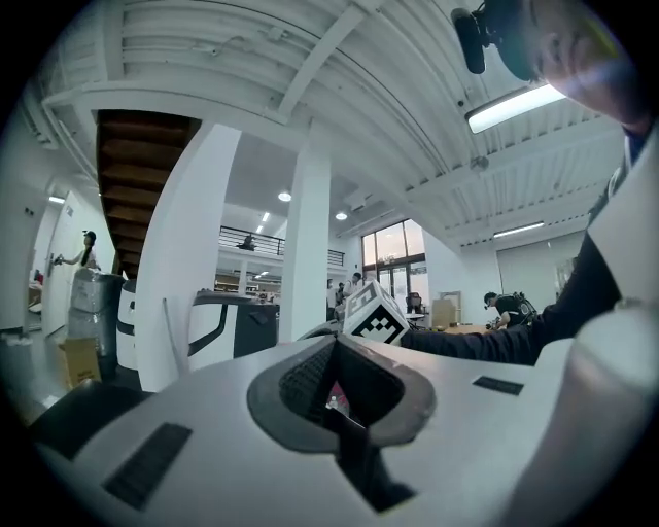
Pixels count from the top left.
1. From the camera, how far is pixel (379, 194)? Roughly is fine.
191 centimetres
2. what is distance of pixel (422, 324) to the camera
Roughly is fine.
455 centimetres
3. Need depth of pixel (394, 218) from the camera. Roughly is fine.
657 centimetres
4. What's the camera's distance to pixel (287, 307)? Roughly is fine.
87 centimetres
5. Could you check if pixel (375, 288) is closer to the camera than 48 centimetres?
yes
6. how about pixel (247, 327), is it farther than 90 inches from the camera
no
